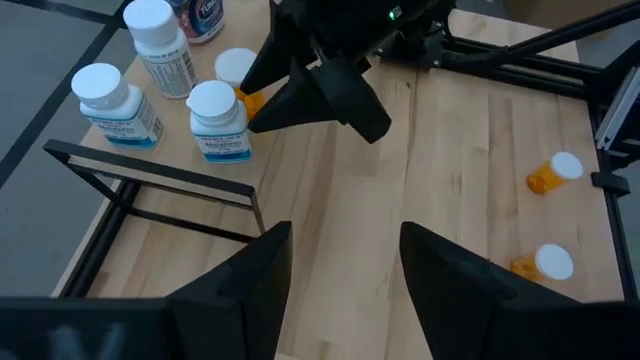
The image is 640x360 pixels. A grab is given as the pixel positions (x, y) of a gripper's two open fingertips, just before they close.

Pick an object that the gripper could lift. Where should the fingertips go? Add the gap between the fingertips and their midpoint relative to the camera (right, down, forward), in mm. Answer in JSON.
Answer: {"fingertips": [[538, 158], [568, 191]], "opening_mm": 65, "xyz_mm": [360, -14, 500]}

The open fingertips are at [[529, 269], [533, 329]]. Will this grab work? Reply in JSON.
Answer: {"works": false, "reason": "finger_hits_object"}

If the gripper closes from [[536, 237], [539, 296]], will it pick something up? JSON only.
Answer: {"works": true}

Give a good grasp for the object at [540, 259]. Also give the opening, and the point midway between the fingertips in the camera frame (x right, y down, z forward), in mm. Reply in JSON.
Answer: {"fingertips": [[527, 242], [551, 290]], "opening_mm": 66, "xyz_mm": [295, 113, 435]}

